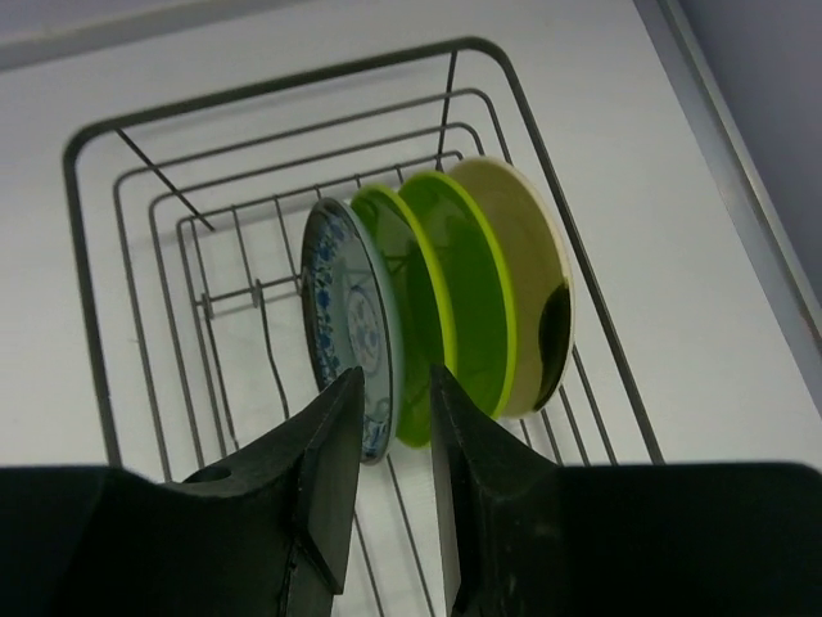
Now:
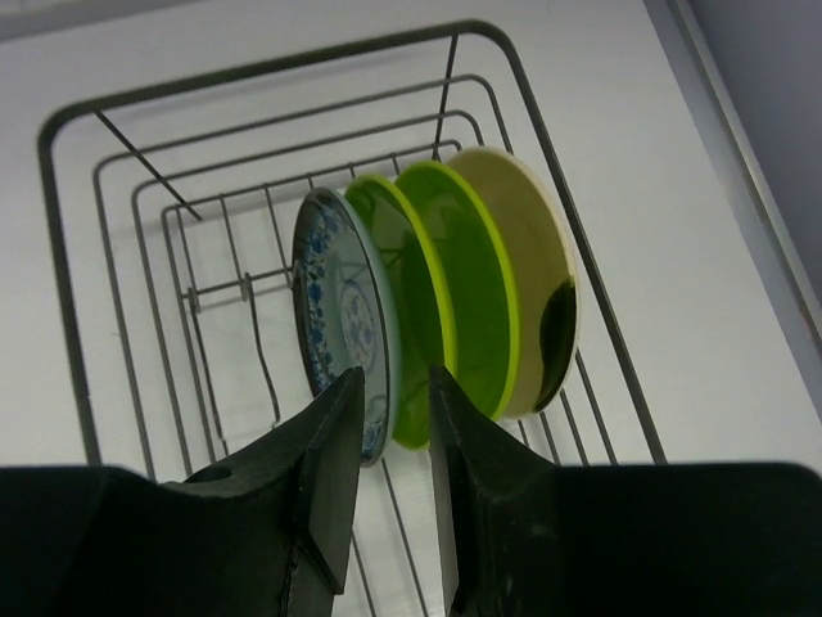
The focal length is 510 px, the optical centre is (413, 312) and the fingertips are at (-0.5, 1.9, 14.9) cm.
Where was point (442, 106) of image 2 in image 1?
[444, 118]
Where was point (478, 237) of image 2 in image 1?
[477, 243]
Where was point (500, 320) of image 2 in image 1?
[498, 322]
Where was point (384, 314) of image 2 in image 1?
[387, 317]
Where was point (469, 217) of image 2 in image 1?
[469, 225]
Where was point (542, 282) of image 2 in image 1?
[540, 285]
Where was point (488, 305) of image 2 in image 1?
[488, 307]
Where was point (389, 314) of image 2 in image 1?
[392, 317]
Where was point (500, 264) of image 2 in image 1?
[497, 267]
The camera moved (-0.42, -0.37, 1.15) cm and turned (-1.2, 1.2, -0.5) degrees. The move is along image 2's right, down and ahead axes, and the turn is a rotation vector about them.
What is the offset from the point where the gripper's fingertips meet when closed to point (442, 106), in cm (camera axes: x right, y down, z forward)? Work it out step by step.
Match in image 1: (444, 118)
Lens distortion: small
Without the rotation = (444, 118) rotated by (1.2, -1.2, 0.5) degrees = (435, 106)
Disparity in x = 435 − 442 = -7 px, too small to triangulate
Estimated depth ≈ 32.6 cm
Right of the camera = (x − centre x) × depth ÷ focal length = (442 − 413) × 32.6 ÷ 510 = 1.9 cm
Down from the camera = (y − centre y) × depth ÷ focal length = (106 − 312) × 32.6 ÷ 510 = -13.2 cm
From the fingertips = (right, down, depth) − fingertips = (1.9, -13.2, 32.6) − (-0.5, 1.9, 14.9) = (2.4, -15.1, 17.7) cm
Is that point where the fingertips would close? no
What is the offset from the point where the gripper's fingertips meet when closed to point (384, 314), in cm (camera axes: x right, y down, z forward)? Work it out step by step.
Match in image 1: (387, 317)
Lens distortion: small
Without the rotation = (387, 317) rotated by (1.2, -1.2, 0.5) degrees = (376, 306)
Disparity in x = 376 − 384 = -8 px, too small to triangulate
Estimated depth ≈ 21.1 cm
Right of the camera = (x − centre x) × depth ÷ focal length = (384 − 413) × 21.1 ÷ 510 = -1.2 cm
Down from the camera = (y − centre y) × depth ÷ focal length = (314 − 312) × 21.1 ÷ 510 = 0.1 cm
From the fingertips = (right, down, depth) − fingertips = (-1.2, 0.1, 21.1) − (-0.5, 1.9, 14.9) = (-0.7, -1.8, 6.2) cm
Is that point where the fingertips would close? no
